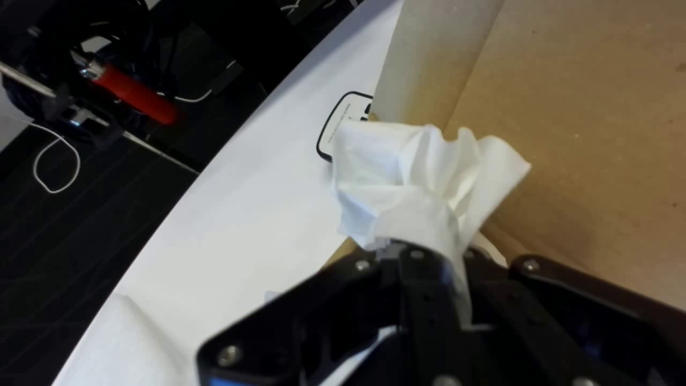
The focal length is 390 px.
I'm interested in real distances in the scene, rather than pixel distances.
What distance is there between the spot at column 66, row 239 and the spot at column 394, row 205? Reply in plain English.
roughly 1.94 meters
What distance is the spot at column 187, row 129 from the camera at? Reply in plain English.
1.55 meters.
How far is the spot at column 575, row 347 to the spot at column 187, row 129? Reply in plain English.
About 1.65 meters apart.
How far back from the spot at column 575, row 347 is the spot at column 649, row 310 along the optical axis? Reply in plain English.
It's 0.02 meters farther away.
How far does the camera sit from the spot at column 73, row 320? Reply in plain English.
Around 1.49 meters.
